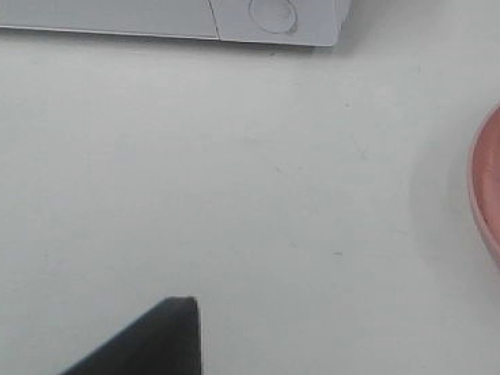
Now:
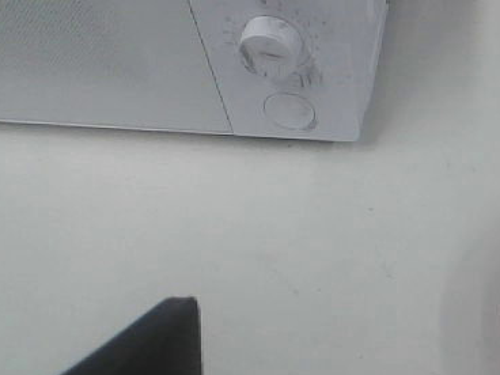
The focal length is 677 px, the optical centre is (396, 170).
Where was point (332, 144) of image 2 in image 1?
[312, 53]
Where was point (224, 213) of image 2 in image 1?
[211, 108]
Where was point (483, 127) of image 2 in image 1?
[451, 39]
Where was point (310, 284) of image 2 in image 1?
[291, 164]
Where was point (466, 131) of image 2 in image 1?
[436, 43]
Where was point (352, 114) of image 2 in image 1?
[331, 16]
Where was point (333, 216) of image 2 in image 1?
[312, 110]
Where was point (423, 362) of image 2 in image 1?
[393, 224]
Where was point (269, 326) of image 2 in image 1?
[253, 197]
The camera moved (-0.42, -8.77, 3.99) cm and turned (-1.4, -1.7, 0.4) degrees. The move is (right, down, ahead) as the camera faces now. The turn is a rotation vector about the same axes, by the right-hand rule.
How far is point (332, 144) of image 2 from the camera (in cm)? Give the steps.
In image 1: (312, 53)
Lens distortion: small
With the camera's turn undone = (312, 53) rotated by (1.4, 1.7, -0.4) degrees = (331, 37)
Disparity in y = 37 - 144 = -107 px
Pixels from centre = 37 - 170 = -133 px
Depth = (focal length × move down - pixels from centre × move ahead) / disparity = (677 × (-8.77) - (-133) × 3.99) / (-107) = (-5937.29 - (-530.67)) / (-107) = -5406.62 / (-107) = 50.5 cm
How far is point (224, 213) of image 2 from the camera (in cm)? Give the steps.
In image 1: (211, 108)
Lens distortion: small
With the camera's turn undone = (211, 108) rotated by (1.4, 1.7, -0.4) degrees = (232, 93)
Disparity in y = 93 - 213 = -120 px
Pixels from centre = 93 - 170 = -77 px
Depth = (focal length × move down - pixels from centre × move ahead) / disparity = (677 × (-8.77) - (-77) × 3.99) / (-120) = (-5937.29 - (-307.23)) / (-120) = -5630.06 / (-120) = 46.9 cm
